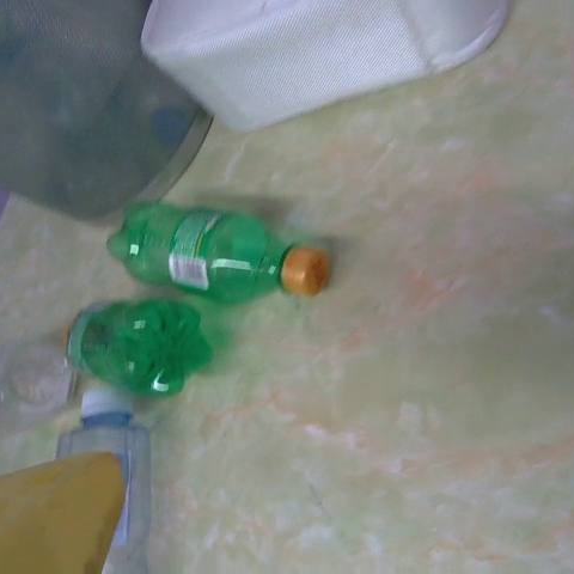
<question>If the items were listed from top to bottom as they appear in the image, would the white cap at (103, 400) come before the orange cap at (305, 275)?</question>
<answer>No.</answer>
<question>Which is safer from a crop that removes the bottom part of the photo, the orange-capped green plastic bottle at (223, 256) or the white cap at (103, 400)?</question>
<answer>The orange-capped green plastic bottle.</answer>
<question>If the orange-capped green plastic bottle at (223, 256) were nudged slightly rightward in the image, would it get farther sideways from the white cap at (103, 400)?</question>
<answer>Yes.</answer>
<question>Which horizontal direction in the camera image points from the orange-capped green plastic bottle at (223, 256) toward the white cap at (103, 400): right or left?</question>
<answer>Left.</answer>
